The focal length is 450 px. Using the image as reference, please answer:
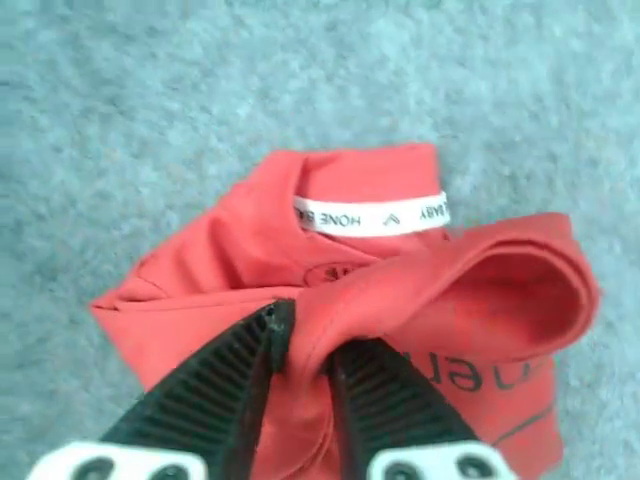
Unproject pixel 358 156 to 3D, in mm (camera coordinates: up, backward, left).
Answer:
(29, -157, -10)

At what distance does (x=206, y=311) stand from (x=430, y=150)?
0.096 meters

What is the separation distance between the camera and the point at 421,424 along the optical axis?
86mm

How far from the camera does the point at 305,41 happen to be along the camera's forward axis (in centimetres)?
15.7

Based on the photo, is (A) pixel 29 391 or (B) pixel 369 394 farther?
(A) pixel 29 391

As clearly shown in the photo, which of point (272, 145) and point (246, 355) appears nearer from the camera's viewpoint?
point (246, 355)

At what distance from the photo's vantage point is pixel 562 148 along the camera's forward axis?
0.178 metres

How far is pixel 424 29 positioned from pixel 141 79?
100 mm

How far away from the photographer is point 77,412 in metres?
0.171

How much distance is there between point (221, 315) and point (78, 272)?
0.061 meters

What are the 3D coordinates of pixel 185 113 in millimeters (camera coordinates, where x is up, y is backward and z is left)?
(44, -156, 50)

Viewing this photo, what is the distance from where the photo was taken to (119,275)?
0.164 m

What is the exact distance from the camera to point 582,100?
6.92 inches

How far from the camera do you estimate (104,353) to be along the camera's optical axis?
16.8 centimetres

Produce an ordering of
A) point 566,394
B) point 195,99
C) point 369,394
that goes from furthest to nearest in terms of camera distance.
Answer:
point 566,394
point 195,99
point 369,394

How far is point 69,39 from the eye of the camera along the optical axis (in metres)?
0.148

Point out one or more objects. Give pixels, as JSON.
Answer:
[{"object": "red shirt", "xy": [200, 271]}]

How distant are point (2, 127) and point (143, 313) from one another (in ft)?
0.262
